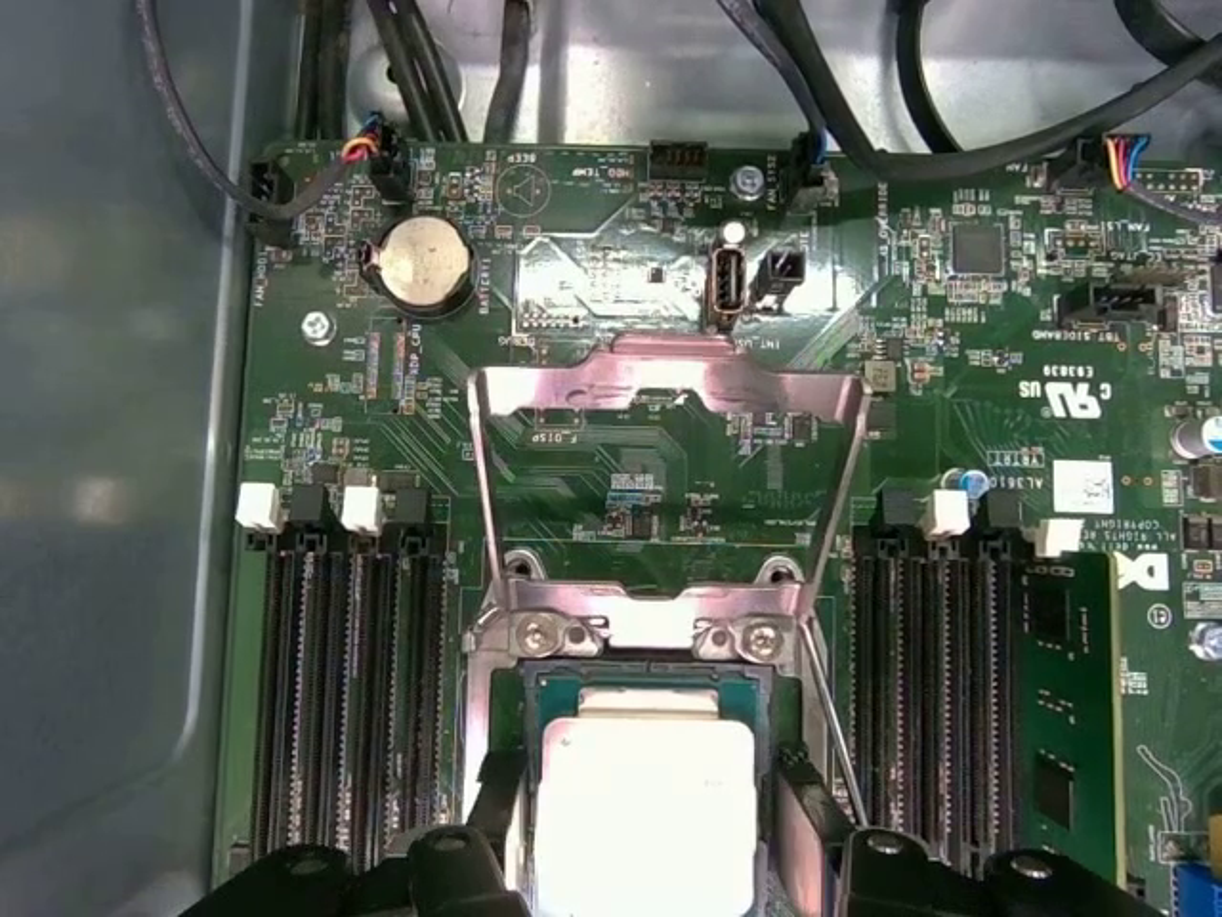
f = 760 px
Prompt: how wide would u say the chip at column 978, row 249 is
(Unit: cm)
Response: About 1.2 centimeters.

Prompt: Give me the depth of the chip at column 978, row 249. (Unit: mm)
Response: The chip at column 978, row 249 sits about 168 millimeters away.

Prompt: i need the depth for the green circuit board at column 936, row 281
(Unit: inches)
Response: The depth is 6.6 inches.

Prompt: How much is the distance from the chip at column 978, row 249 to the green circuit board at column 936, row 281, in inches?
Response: About 0.5 inches.

